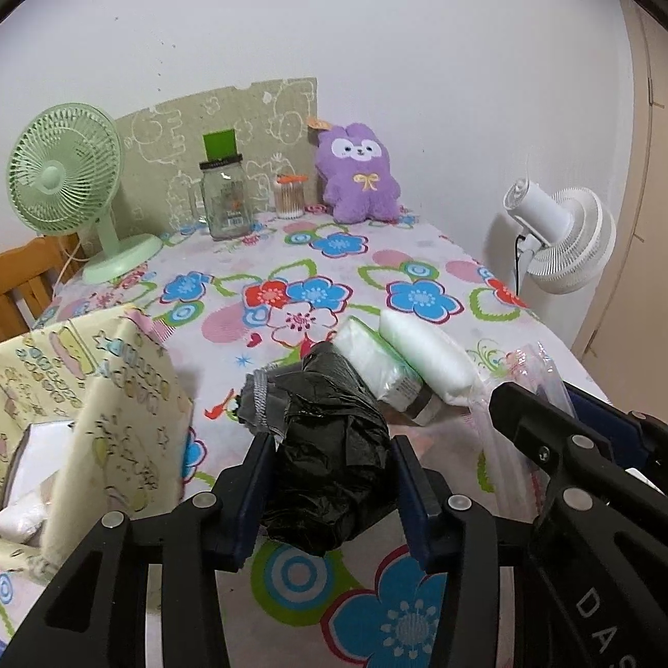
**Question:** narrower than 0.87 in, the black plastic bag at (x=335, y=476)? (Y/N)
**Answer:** N

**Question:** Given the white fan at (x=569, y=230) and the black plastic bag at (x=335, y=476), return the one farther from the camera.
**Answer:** Comparing the white fan at (x=569, y=230) with the black plastic bag at (x=335, y=476), the object at greater depth is the white fan.

